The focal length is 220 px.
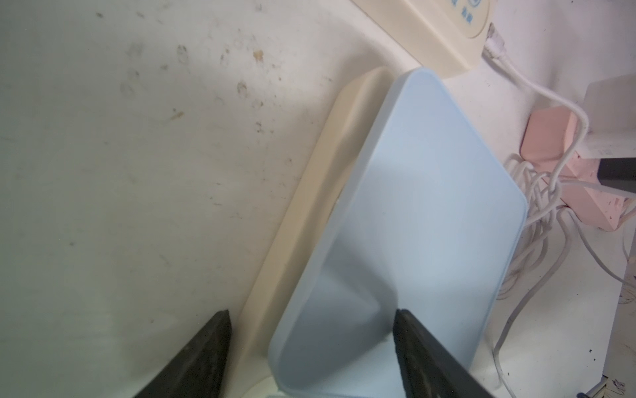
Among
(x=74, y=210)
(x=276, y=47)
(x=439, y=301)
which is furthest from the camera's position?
(x=439, y=301)

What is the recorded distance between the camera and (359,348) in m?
0.093

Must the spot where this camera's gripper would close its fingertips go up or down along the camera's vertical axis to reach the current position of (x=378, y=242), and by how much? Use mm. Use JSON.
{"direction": "up", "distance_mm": 33}

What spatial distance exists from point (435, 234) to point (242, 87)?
104 mm

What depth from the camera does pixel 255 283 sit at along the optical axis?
0.100 meters

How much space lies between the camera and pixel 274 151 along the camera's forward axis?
0.319 ft

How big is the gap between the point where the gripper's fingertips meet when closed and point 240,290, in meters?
0.035

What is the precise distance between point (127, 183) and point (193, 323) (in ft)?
0.186

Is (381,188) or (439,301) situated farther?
(439,301)

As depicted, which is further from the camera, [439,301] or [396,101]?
[439,301]

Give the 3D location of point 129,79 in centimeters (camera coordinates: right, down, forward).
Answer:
(-6.1, -3.6, 7.3)

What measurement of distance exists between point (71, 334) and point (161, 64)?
9.0 cm

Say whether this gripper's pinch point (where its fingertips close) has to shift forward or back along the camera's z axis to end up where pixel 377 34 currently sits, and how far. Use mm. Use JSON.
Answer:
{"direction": "forward", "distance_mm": 18}

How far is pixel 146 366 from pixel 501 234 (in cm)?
18.6

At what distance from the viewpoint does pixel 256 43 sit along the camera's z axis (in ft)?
0.290

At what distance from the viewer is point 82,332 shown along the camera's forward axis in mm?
76

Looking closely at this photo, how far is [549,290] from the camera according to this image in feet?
0.897

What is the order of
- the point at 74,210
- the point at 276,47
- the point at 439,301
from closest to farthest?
the point at 74,210, the point at 276,47, the point at 439,301

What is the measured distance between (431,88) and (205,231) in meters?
0.108

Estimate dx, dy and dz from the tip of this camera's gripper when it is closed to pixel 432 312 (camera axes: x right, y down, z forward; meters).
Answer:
(0.059, 0.004, 0.016)

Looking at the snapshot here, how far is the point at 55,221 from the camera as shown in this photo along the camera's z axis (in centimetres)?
6.9

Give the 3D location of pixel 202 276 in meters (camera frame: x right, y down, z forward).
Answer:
(-0.045, 0.030, 0.091)

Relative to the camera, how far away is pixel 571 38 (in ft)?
0.702

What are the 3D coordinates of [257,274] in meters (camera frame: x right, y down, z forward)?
(-0.026, 0.033, 0.101)

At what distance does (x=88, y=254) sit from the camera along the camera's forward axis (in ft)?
0.242

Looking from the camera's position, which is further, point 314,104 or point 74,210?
point 314,104

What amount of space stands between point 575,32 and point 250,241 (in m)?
0.348
